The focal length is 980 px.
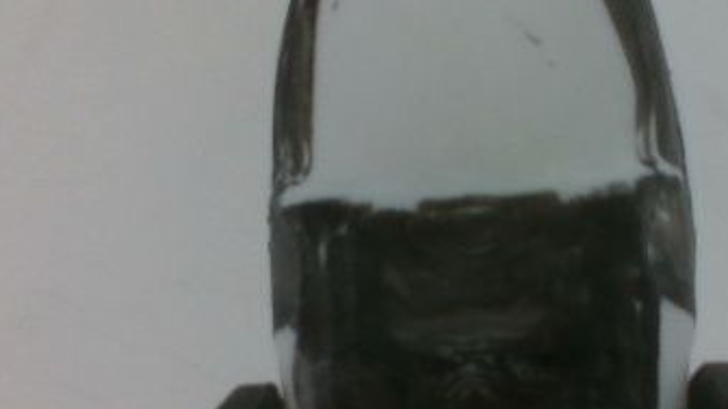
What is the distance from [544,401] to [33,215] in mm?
214

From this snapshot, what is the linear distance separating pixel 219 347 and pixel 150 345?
1.8 cm

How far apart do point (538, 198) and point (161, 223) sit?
191mm

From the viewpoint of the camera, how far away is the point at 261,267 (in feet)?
0.875

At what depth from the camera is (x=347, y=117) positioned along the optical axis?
99 mm

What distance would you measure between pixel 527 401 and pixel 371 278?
0.019 meters

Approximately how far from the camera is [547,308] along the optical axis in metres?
0.091

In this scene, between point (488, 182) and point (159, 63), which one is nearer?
point (488, 182)

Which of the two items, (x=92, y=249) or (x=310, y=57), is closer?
(x=310, y=57)

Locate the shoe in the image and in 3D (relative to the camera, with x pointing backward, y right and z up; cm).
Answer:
[466,135], at (-9.6, 1.0, 0.7)

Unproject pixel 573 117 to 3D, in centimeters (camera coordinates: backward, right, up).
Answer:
(-9.6, 2.1, 0.9)

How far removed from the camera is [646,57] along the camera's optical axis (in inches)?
9.90

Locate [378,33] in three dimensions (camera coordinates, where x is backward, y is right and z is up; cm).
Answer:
(-10.0, 0.1, 1.7)

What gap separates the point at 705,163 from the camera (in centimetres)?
25.3

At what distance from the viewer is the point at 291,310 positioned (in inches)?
3.97

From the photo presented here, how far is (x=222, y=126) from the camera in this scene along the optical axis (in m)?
0.271

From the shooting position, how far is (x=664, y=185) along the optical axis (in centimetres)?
24.6

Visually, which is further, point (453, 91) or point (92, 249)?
point (92, 249)
